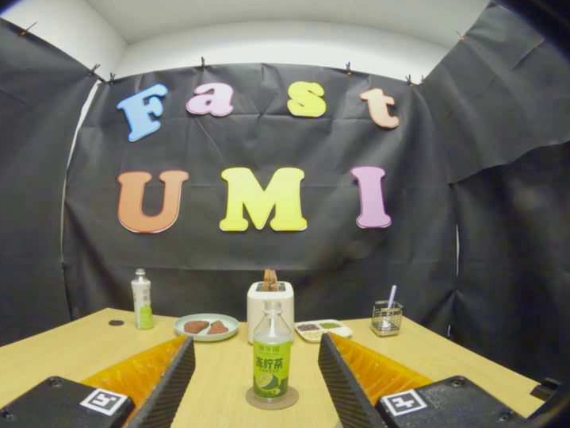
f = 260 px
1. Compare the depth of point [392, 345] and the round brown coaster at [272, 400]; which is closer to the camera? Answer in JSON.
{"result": "round brown coaster at [272, 400]"}
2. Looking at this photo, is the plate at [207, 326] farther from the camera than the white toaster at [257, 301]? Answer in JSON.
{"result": true}
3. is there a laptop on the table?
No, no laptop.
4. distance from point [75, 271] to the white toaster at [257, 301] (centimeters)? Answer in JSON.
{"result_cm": 78.7}
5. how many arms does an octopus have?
Eight
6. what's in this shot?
A gripper faces a wooden table with bottles, a toaster, dishes of food and a small wire basket, with colorful letters on a black backdrop behind.
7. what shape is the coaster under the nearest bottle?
It's round.
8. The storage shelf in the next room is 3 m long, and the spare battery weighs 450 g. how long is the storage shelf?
The storage shelf is 3 m long.
